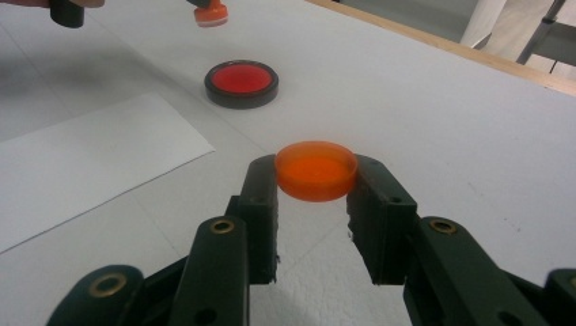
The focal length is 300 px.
> check: width of the orange lid < 1 centimeter?
A: Yes
B: No
B
> In this picture, how far from the camera is the orange lid?
A: 4 centimeters
B: 9 centimeters
B
